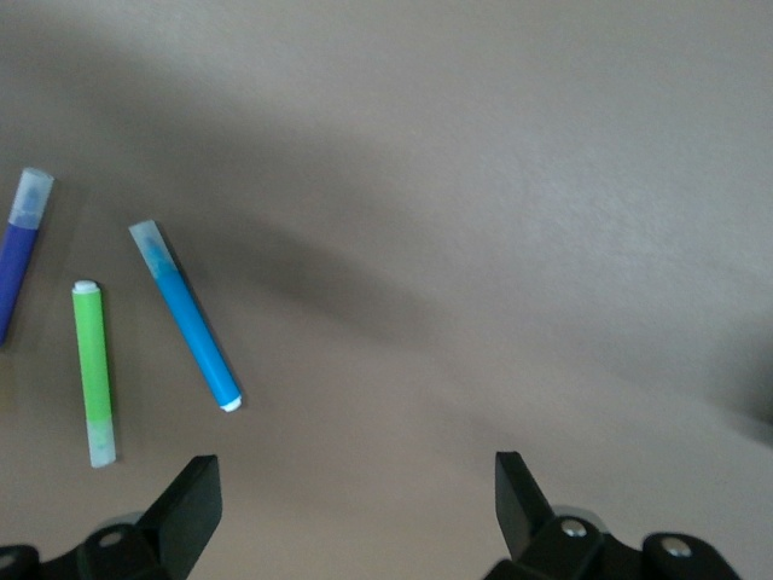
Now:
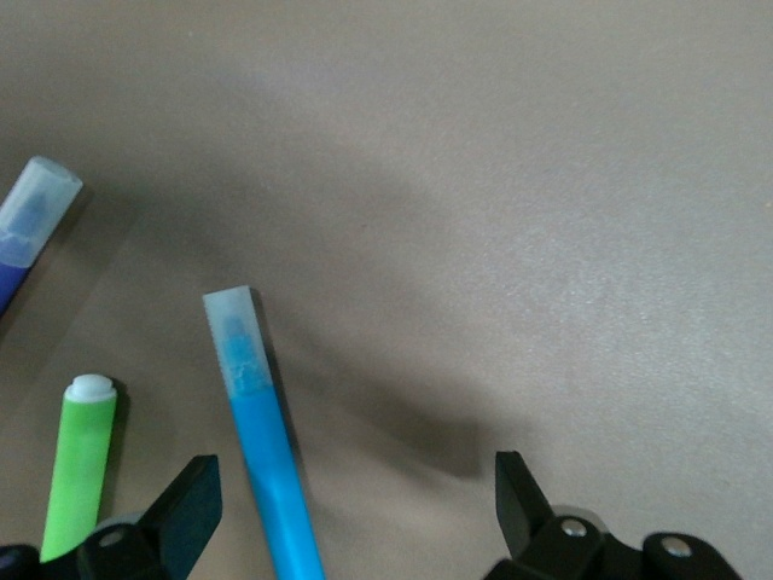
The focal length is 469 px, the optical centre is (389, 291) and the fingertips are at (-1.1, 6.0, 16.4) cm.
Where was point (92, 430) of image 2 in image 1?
[91, 310]
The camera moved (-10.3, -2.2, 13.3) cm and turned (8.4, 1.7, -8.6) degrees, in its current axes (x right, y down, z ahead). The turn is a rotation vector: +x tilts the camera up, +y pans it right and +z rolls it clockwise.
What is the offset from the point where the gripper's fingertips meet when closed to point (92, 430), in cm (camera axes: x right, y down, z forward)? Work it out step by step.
Same point in image 1: (91, 310)
Lens distortion: small
Corrected for the turn = (91, 310) rotated by (-8.4, -1.7, 8.6) degrees = (63, 333)
Parallax in y = 333 − 430 = -97 px
Pixels from centre = 333 − 291 = 42 px
Depth = (focal length × move down − pixels from centre × move ahead) / parallax = (469 × (-2.2) − 42 × 13.3) / (-97) = (-1031.8 − 558.6) / (-97) = -1590.4 / (-97) = 16.4 cm
Right of the camera = (x − centre x) × depth / focal length = (92 − 389) × 16.4 / 469 = -10.4 cm
Down from the camera = (y − centre y) × depth / focal length = (430 − 291) × 16.4 / 469 = 4.9 cm
From the fingertips = (right, down, depth) − fingertips = (-10.4, 4.9, 16.4) − (-1.1, 6.0, 16.4) = (-9.3, -1.1, 0.0) cm
Between the fingers? no
